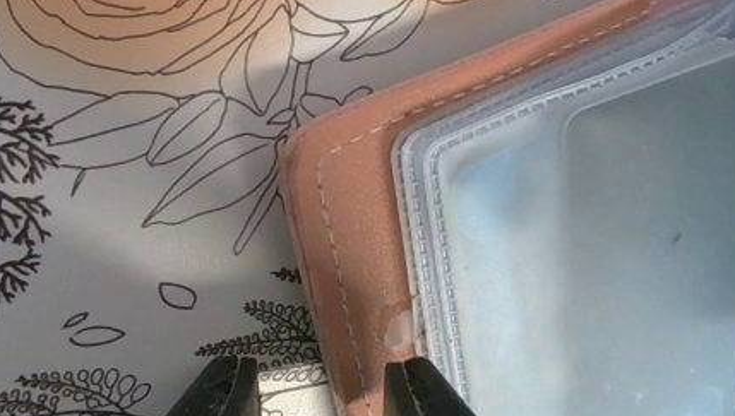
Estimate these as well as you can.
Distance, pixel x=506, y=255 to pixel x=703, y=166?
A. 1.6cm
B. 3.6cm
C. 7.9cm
B
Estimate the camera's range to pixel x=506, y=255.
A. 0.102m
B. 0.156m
A
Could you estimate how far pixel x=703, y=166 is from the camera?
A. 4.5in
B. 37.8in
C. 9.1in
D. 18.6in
A
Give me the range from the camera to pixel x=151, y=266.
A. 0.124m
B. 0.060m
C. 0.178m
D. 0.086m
D
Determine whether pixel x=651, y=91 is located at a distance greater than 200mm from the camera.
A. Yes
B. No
B
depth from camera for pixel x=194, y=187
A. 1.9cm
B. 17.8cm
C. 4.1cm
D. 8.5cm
D
